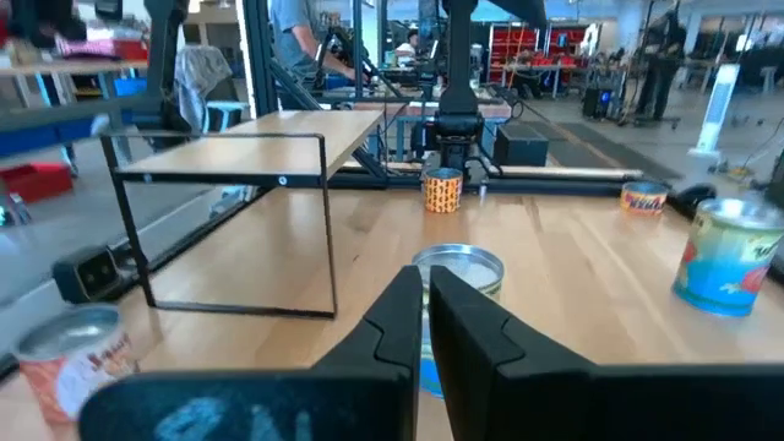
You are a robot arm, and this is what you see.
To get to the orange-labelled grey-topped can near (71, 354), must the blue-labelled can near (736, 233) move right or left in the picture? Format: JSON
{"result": "left"}

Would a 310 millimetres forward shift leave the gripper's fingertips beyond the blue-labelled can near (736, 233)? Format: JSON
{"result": true}

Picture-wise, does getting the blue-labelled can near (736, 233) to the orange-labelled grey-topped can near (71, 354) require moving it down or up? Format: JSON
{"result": "down"}

